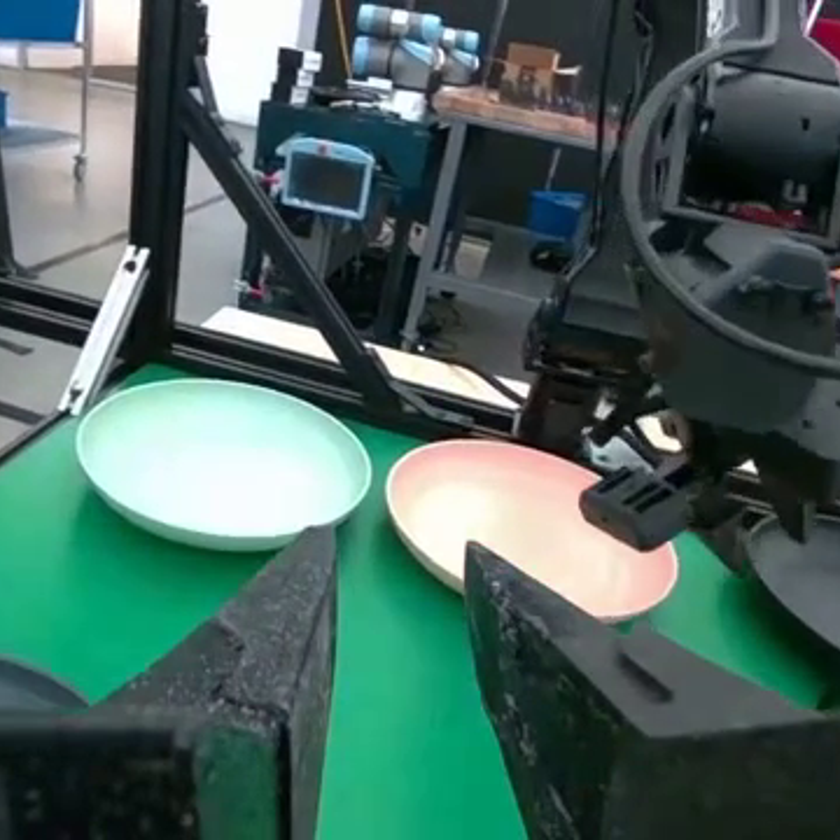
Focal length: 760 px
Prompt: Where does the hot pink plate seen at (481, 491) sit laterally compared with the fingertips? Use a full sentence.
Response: Lining my fingers up with the hot pink plate seen at (481, 491) takes a sideways move of 107 millimetres to the right.

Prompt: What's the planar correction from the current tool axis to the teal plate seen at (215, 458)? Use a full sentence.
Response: In the gripper frame, pointing the fingers straight at the teal plate seen at (215, 458) calls for a shift of 81 millimetres to the left and 152 millimetres down.

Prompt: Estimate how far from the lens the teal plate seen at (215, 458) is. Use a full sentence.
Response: The depth at the teal plate seen at (215, 458) is 526 millimetres.

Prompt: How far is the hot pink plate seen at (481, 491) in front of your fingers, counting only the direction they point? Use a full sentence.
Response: The approach depth from the fingertips to the hot pink plate seen at (481, 491) is about 392 millimetres.

